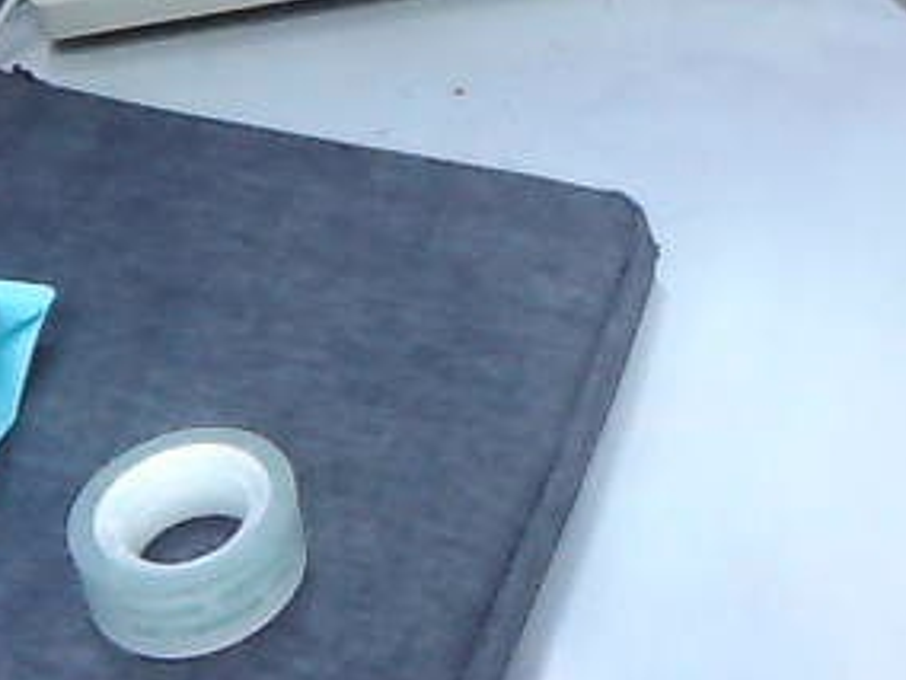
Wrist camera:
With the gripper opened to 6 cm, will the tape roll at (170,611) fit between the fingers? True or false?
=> true
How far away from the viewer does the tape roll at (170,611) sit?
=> 28.3 cm
